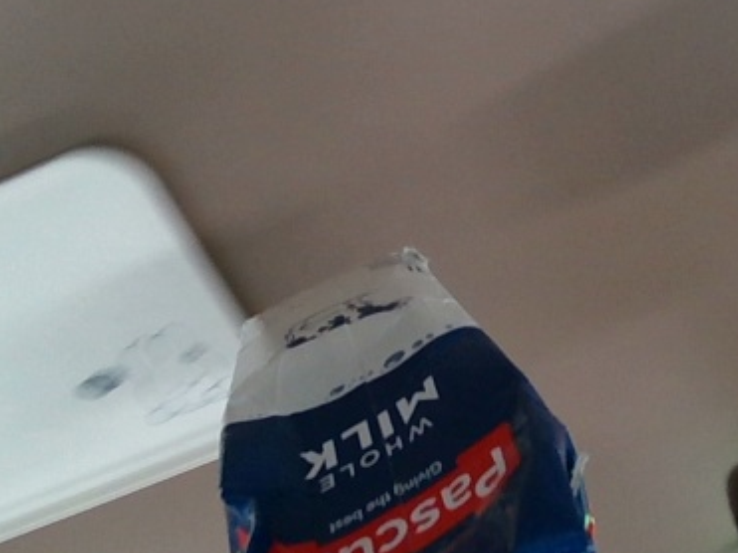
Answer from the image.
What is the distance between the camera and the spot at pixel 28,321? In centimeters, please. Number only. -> 47.6
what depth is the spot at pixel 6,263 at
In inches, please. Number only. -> 18.0
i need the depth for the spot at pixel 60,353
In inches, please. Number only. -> 19.2
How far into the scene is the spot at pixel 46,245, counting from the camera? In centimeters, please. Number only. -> 45.2
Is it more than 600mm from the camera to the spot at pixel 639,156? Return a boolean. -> false
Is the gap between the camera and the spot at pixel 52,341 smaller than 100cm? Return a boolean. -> true
